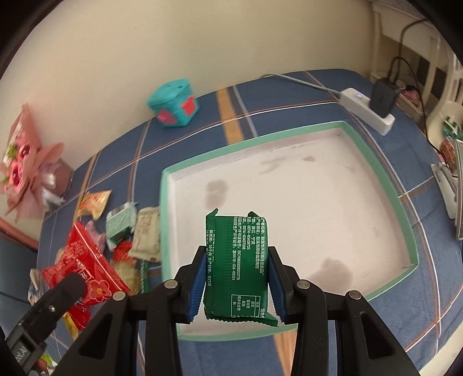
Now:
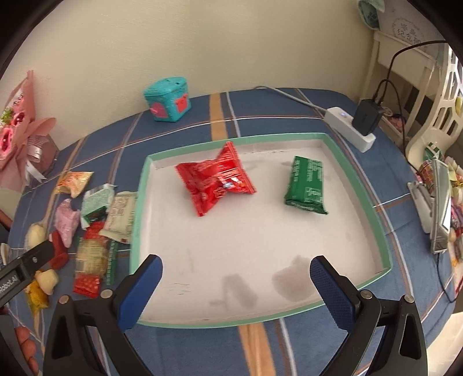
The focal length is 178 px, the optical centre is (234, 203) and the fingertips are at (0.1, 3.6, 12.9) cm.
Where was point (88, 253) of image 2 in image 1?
[120, 276]
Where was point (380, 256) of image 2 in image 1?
[407, 250]
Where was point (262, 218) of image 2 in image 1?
[289, 222]
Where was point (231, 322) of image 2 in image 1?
[266, 330]
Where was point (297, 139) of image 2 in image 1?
[316, 131]
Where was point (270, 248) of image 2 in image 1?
[300, 253]
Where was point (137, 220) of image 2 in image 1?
[163, 237]
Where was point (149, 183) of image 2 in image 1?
[170, 197]
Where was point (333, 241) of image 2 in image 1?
[361, 239]
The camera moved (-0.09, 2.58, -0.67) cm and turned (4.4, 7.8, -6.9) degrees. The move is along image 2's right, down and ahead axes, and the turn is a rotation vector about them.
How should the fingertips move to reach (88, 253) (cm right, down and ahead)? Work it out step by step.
Match in image 1: (120, 276)
Lens distortion: significant, but it mostly cancels in the depth
Without the rotation = (120, 276) rotated by (-4.4, -7.8, 6.9) degrees = (67, 284)
Shift in y = 284 − 253 = 31 px
Pixels from centre = 284 − 203 = 81 px
Depth = (focal length × move down − pixels from centre × move ahead) / shift = (178 × 2.58 − 81 × (-0.67)) / 31 = (459.24 − (-54.27)) / 31 = 513.51 / 31 = 16.6 cm
Right of the camera ≈ -19.0 cm
Down from the camera ≈ 6.5 cm
From the fingertips = (right, down, depth) − fingertips = (-19.0, 6.5, 16.6) − (0.1, 3.6, 12.9) = (-19.1, 2.9, 3.7) cm
Between the fingers? no
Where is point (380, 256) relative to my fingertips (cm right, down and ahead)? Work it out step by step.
Match in image 1: (407, 250)
Lens distortion: too large to triangulate
Depth ≈ 15.7 cm
Right of the camera ≈ 17.9 cm
Down from the camera ≈ 6.5 cm
From the fingertips = (right, down, depth) − fingertips = (17.9, 6.5, 15.7) − (0.1, 3.6, 12.9) = (17.8, 2.9, 2.8) cm
Between the fingers? no
